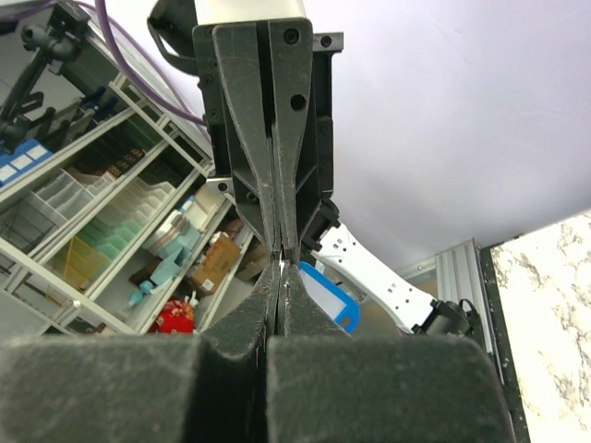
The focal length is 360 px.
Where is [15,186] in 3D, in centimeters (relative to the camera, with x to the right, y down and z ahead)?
(-144.2, -18.6, 182.7)

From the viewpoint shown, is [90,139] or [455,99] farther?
[90,139]

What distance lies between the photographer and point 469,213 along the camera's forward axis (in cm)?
76.3

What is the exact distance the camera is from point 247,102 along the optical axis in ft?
0.57

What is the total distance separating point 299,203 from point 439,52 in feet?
1.70

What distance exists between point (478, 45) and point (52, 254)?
2011 millimetres

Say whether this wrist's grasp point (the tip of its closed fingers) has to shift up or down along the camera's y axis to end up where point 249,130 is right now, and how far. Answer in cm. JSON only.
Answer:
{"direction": "up", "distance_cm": 6.4}

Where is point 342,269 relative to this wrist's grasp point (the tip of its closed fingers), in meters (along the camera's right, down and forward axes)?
(0.073, 0.050, 0.404)

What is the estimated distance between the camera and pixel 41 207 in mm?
1946

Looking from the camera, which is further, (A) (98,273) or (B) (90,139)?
(B) (90,139)

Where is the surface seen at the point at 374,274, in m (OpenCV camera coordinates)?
(0.116, 0.078, 0.552)

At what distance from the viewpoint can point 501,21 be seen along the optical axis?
539 millimetres

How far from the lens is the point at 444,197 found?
0.75m

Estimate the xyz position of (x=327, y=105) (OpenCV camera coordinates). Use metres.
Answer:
(0.017, -0.069, 0.214)

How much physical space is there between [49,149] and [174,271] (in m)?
1.05

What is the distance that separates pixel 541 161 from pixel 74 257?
6.838ft

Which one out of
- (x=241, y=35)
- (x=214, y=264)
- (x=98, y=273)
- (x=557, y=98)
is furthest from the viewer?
(x=214, y=264)

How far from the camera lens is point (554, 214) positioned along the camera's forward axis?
0.71 meters

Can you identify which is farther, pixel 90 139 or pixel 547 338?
pixel 90 139

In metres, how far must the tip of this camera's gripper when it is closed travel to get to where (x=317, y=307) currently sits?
0.06

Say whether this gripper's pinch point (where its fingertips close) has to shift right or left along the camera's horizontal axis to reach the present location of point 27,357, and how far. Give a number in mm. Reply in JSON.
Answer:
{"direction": "left", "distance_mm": 19}

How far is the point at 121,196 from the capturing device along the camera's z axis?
239.8cm

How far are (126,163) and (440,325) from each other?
2.42 meters

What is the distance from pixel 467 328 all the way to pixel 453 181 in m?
0.30

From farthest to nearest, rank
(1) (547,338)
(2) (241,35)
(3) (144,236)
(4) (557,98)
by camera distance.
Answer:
(3) (144,236) → (4) (557,98) → (1) (547,338) → (2) (241,35)

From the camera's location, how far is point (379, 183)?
2.532 ft

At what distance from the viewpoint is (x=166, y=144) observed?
274.3 cm
